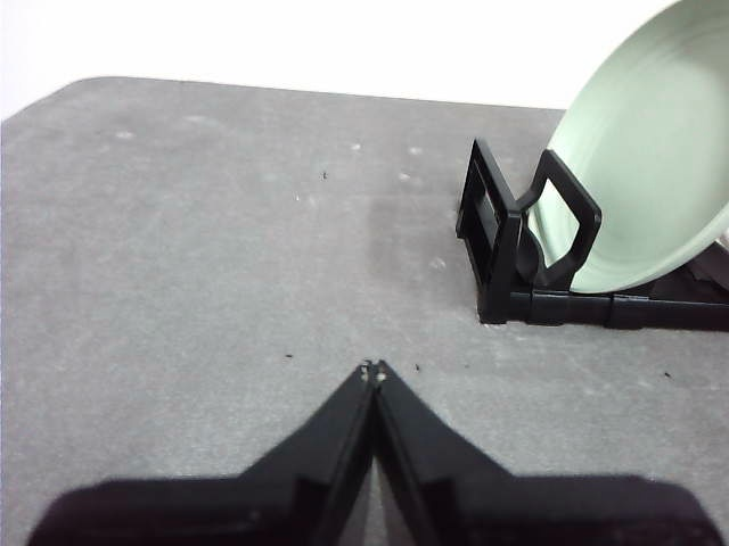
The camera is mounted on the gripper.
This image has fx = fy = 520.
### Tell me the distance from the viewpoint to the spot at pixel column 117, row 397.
The camera sees the spot at pixel column 117, row 397 at a depth of 0.258 m.

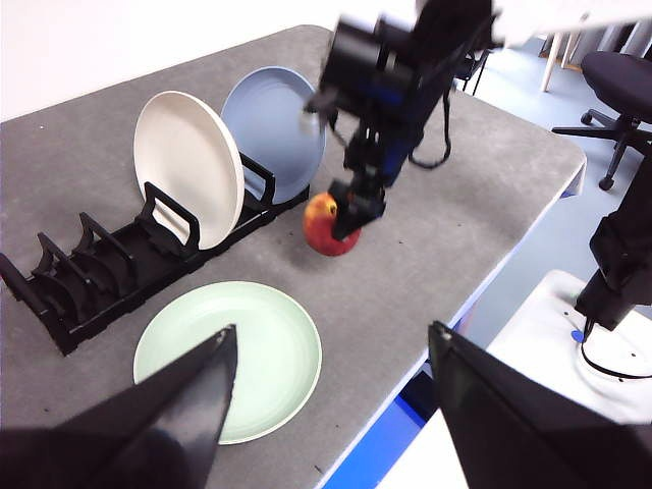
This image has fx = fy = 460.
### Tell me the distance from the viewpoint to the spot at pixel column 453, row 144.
The camera sees the spot at pixel column 453, row 144 at a depth of 0.908 m.

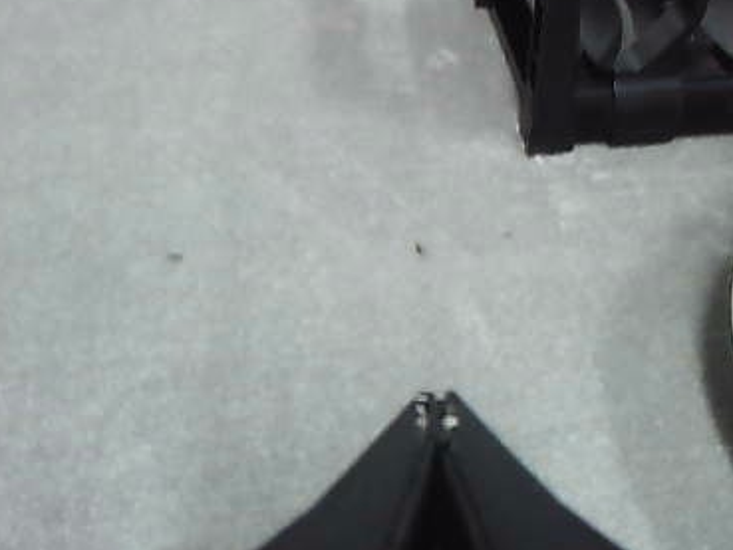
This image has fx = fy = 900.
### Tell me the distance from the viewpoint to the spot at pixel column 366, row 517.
The camera sees the spot at pixel column 366, row 517 at a depth of 0.094 m.

